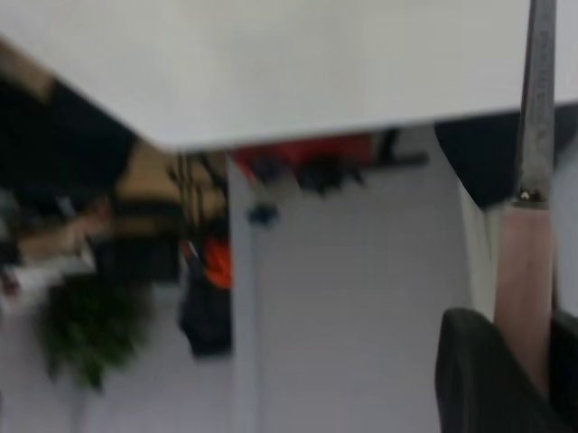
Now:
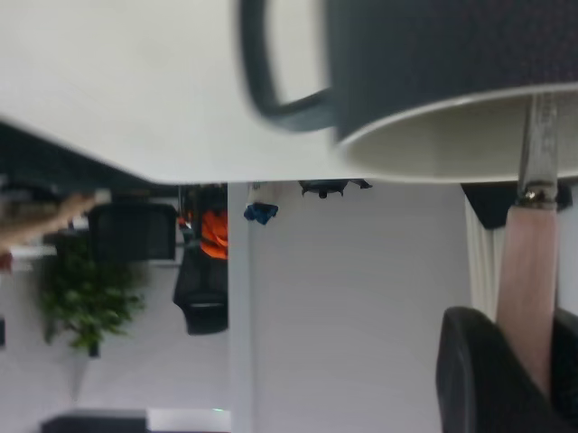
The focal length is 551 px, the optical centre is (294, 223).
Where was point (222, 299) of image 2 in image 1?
[226, 323]
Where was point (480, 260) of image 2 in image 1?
[478, 248]
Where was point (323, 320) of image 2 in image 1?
[326, 317]
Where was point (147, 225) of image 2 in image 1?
[151, 248]
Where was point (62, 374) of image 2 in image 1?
[66, 413]
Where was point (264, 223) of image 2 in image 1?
[265, 223]
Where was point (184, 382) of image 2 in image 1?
[189, 416]
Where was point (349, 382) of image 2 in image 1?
[354, 377]
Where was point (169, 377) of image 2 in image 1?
[174, 412]
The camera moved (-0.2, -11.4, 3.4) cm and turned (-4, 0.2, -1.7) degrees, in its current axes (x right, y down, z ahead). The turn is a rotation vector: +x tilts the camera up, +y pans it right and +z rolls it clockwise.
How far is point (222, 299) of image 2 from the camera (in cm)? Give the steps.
Same point in image 1: (226, 323)
Lens distortion: small
Corrected for the turn = (226, 323) rotated by (4, -0.2, 1.7) degrees = (222, 282)
Parallax in y = 282 - 299 = -17 px
Pixels from centre = 282 - 223 = 59 px
Depth = (focal length × move down - pixels from centre × move ahead) / parallax = (551 × (-11.4) - 59 × 3.4) / (-17) = (-6281.4 - 200.6) / (-17) = -6482 / (-17) = 381.3 cm
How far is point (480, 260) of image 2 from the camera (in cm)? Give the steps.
Same point in image 1: (478, 248)
Lens distortion: small
Corrected for the turn = (478, 248) rotated by (4, -0.2, 1.7) degrees = (475, 215)
Parallax in y = 215 - 260 = -45 px
Pixels from centre = 215 - 223 = -8 px
Depth = (focal length × move down - pixels from centre × move ahead) / parallax = (551 × (-11.4) - (-8) × 3.4) / (-45) = (-6281.4 - (-27.2)) / (-45) = -6254.2 / (-45) = 139.0 cm
